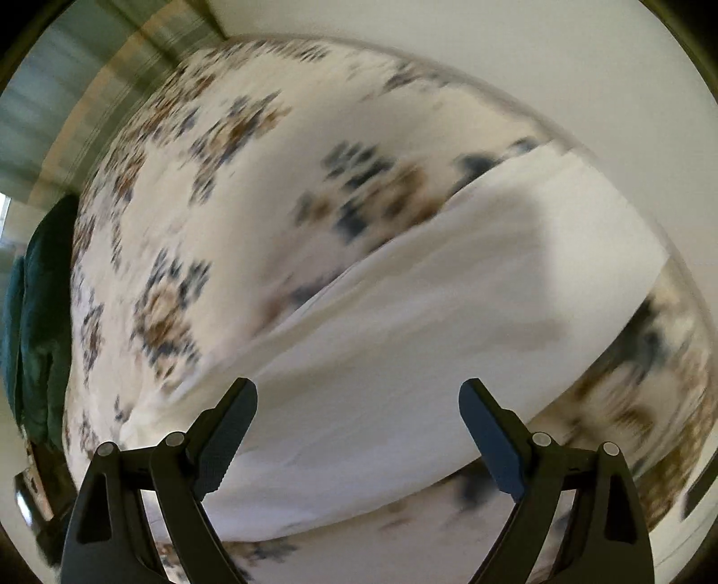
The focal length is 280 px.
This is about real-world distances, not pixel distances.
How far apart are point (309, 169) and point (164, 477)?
34.1 centimetres

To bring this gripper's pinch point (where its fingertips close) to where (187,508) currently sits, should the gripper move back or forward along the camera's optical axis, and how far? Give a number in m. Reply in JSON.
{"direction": "back", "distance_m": 0.089}

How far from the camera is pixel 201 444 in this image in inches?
2.55

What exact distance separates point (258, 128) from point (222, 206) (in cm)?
14.9

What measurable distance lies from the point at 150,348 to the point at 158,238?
7.73 inches

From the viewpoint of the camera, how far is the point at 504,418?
7.6 centimetres

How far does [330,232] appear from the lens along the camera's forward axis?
0.948 ft

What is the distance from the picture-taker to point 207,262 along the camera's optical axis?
0.339 meters

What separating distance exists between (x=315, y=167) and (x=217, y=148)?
23.8cm

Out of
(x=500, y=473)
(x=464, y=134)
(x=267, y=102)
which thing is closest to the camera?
(x=500, y=473)

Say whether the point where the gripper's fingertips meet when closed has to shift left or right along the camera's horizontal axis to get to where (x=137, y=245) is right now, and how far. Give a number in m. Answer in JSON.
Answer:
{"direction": "left", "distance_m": 0.452}

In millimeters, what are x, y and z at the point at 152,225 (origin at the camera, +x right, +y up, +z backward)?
(-401, 156, -418)

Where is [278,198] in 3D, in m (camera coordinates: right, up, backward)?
(-0.100, 0.133, -0.320)

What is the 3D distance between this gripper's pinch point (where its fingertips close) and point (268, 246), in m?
0.235

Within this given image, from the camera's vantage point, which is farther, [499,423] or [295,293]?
[295,293]

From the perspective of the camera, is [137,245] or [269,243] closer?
[269,243]

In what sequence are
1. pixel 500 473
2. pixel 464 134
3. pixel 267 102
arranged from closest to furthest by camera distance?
pixel 500 473 < pixel 464 134 < pixel 267 102

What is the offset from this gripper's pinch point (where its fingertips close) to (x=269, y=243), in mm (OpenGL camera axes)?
(-105, 109, -181)

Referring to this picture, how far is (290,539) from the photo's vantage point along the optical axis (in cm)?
22.6

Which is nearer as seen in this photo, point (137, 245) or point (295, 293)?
point (295, 293)

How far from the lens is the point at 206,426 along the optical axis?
0.240 ft

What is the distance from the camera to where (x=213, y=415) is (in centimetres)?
7.9

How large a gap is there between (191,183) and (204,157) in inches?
2.30

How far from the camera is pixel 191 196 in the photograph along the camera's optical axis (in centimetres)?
38.8

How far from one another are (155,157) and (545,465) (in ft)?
2.701

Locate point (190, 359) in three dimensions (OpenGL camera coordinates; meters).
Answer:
(-0.227, -0.073, -0.322)

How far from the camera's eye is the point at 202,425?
74mm
